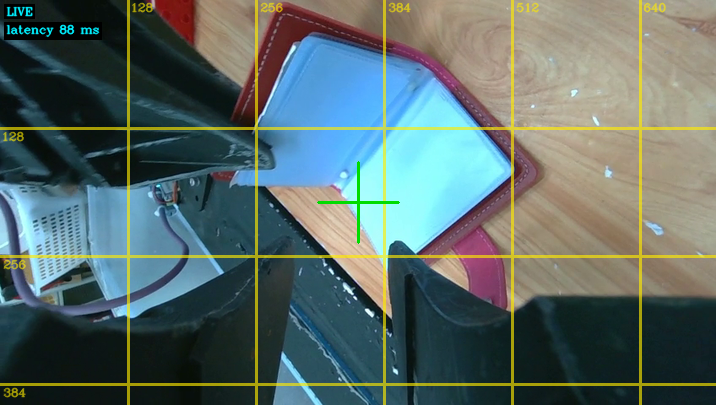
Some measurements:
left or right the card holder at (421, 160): Right.
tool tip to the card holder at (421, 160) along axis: 55 mm.
